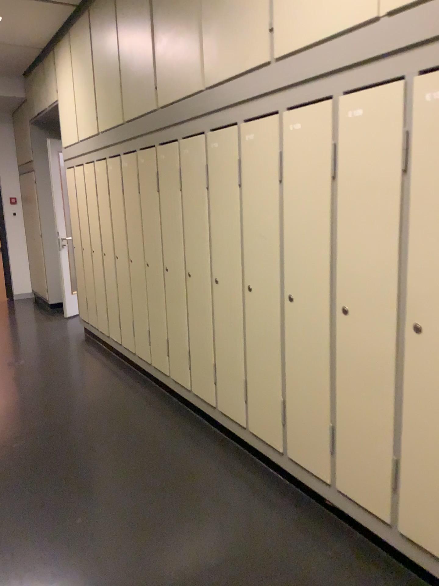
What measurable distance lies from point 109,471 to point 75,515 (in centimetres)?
36

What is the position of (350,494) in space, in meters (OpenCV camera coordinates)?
(0.54, 0.86, 1.99)

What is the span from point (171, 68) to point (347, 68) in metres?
1.42

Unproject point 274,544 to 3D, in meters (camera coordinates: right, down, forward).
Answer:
(0.23, 1.05, 1.97)

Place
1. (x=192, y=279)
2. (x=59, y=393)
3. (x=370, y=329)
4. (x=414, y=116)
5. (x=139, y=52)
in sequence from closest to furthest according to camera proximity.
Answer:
(x=414, y=116) → (x=370, y=329) → (x=192, y=279) → (x=139, y=52) → (x=59, y=393)

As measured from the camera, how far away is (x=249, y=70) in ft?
7.23

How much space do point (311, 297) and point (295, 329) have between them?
0.19 metres

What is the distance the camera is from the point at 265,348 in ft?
7.76

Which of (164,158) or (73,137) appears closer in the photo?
(164,158)

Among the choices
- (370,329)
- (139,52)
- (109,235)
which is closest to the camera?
(370,329)

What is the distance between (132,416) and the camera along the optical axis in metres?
3.19

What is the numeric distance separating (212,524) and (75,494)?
0.72 m

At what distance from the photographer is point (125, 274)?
395 centimetres

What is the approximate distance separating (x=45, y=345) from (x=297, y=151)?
3.69 meters

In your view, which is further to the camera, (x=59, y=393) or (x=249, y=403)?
(x=59, y=393)

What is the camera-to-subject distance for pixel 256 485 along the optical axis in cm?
237

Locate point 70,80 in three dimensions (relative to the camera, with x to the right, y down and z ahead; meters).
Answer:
(-1.38, -1.93, 4.52)

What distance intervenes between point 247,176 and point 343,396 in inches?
43.4

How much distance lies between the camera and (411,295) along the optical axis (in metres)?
1.61

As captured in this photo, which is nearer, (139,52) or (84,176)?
(139,52)

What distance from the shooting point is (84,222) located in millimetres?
4879

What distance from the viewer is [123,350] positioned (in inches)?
168

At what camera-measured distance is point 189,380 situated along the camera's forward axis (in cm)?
316
